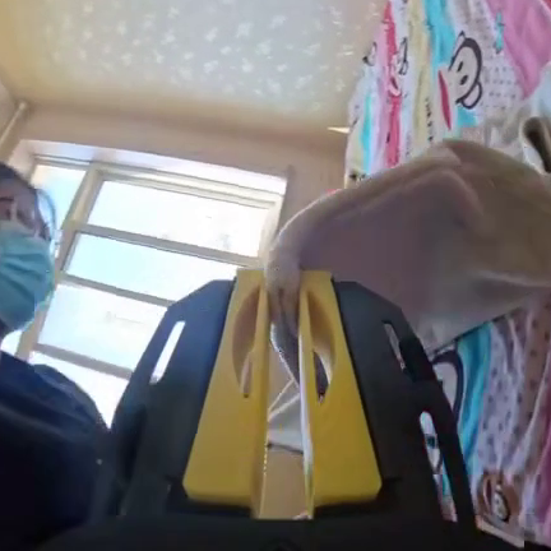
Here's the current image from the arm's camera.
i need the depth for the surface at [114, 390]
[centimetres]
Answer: Roughly 209.7 centimetres.
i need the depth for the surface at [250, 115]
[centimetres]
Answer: Roughly 227.8 centimetres.
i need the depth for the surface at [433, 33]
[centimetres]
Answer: Roughly 75.6 centimetres.
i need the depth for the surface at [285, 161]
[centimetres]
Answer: Roughly 239.9 centimetres.
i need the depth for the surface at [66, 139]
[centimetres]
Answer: Roughly 240.2 centimetres.
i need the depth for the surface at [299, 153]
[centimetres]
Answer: Roughly 241.4 centimetres.
